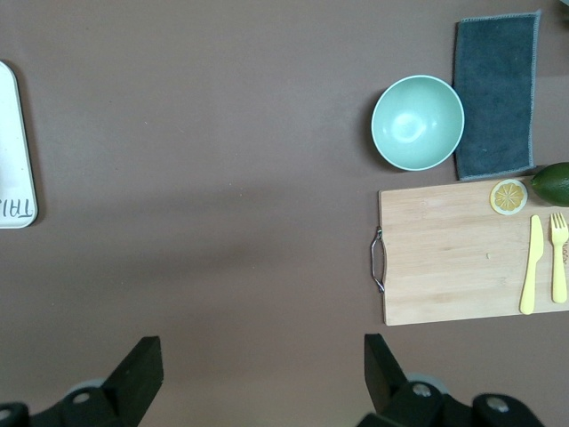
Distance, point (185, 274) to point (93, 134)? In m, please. 0.272
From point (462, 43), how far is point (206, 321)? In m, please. 0.613
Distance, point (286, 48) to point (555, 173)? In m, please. 0.433
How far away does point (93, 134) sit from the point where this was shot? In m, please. 0.550
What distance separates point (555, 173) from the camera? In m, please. 0.490
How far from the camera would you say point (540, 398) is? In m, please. 0.621
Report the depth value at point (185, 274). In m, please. 0.591
